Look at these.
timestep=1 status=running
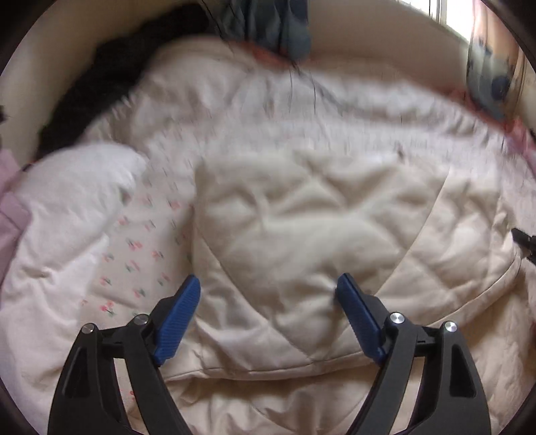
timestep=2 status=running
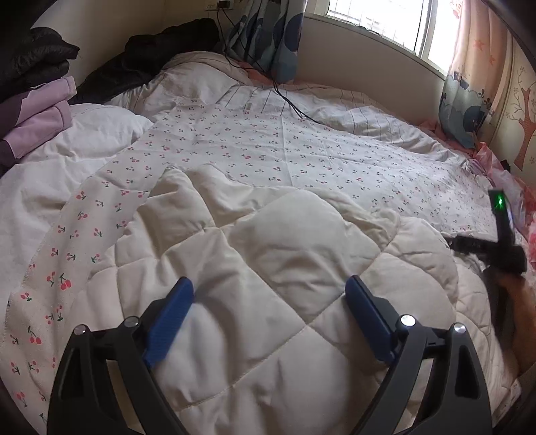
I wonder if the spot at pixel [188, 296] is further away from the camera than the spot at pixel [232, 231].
No

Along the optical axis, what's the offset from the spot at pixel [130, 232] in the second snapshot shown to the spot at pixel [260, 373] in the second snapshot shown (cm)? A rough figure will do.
Around -5cm

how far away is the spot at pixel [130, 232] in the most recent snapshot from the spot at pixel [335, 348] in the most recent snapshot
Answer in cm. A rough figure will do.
Around 16cm

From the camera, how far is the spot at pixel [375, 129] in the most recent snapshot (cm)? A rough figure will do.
Around 57cm

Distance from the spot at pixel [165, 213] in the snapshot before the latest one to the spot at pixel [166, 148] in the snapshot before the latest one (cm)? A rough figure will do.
Around 14cm

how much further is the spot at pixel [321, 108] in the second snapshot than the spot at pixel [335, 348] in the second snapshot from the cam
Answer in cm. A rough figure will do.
Around 48cm

